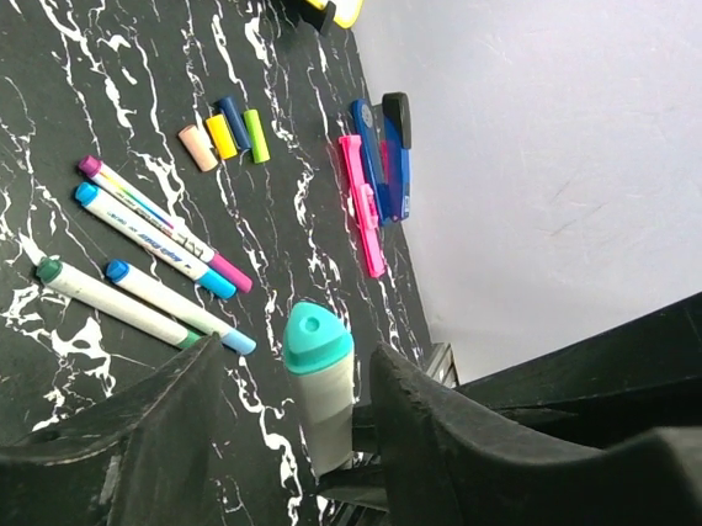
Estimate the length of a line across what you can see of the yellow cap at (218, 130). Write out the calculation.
True size ≈ 3.1 cm
Edge pixels: (213, 116), (229, 157)
Size in pixels = √((229 - 213)² + (157 - 116)²) = 44 px
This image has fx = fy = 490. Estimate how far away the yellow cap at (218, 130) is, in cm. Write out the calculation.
Depth = focal length × true size / size in pixels = 490 × 3.1 / 44 = 34.5 cm
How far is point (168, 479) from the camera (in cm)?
9.1
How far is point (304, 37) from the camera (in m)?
0.49
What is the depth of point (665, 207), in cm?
54.2
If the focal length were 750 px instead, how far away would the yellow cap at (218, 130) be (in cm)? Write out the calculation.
Depth = focal length × true size / size in pixels = 750 × 3.1 / 44 = 52.8 cm
